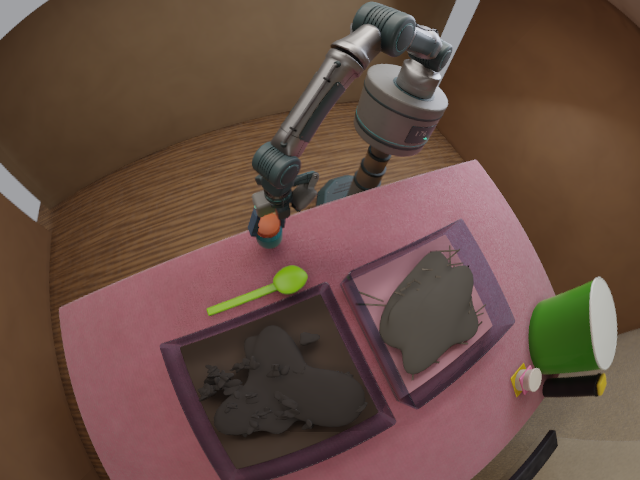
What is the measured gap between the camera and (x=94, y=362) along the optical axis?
51.5 centimetres

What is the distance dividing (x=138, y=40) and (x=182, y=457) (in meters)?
2.179

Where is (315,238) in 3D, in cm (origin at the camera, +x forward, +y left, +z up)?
(81.1, 1.5, 0.5)

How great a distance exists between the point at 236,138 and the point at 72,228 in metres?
1.783

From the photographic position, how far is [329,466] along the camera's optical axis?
0.510m

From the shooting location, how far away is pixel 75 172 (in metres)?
1.379

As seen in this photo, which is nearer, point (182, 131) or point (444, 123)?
point (182, 131)

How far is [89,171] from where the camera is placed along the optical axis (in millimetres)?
1485

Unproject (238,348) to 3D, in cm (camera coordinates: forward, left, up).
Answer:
(62.0, 23.0, -30.7)

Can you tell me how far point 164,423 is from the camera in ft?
1.619

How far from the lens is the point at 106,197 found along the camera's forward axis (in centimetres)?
156.8

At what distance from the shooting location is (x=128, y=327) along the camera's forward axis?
0.597 meters

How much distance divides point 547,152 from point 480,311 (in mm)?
1720

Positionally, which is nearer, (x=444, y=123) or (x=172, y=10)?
(x=172, y=10)

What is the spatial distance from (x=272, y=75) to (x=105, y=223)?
73.91 inches

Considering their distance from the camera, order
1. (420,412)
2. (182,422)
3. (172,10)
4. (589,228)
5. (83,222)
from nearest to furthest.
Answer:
(182,422), (420,412), (172,10), (589,228), (83,222)

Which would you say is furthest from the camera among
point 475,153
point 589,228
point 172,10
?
point 475,153

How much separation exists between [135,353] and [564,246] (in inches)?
113.57

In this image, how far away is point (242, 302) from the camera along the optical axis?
68.5 centimetres

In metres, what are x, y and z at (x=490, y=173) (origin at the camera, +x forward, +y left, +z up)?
(1.978, -1.707, 0.666)

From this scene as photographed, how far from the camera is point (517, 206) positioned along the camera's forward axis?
1.798m

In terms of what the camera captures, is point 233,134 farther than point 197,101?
Yes

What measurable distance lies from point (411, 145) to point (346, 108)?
174.7 cm
